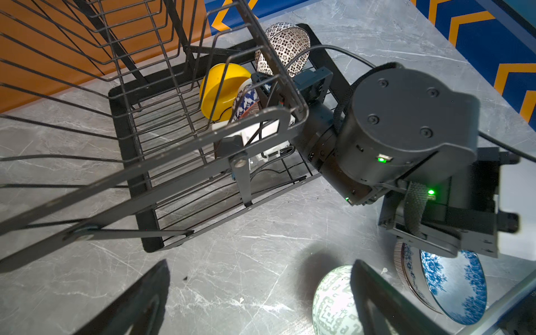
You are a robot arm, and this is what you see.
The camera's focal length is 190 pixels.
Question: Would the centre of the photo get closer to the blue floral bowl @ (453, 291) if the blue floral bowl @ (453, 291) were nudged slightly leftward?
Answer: yes

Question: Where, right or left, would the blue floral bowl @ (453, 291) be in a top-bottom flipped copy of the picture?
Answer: right

